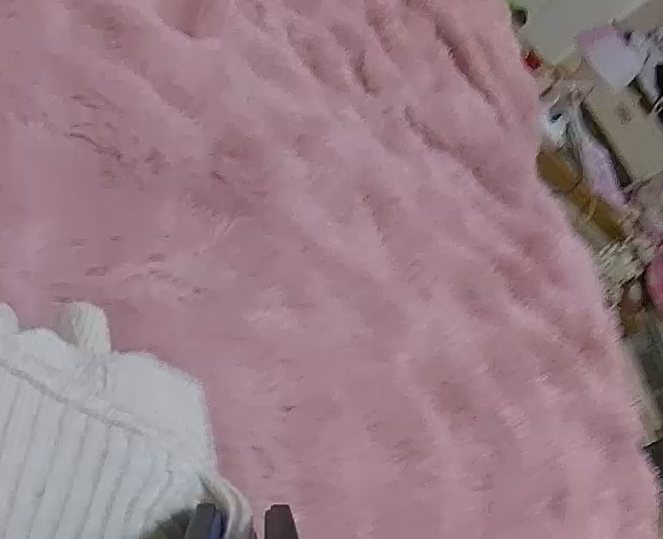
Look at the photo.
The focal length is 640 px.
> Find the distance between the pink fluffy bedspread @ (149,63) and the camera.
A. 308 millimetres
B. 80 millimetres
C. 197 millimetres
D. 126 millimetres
A
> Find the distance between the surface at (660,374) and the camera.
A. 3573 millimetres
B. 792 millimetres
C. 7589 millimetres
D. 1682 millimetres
D
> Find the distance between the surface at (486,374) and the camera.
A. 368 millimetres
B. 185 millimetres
A
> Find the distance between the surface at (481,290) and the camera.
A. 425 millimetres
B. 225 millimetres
A
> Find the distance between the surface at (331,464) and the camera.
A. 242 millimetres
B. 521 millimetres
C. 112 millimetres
A
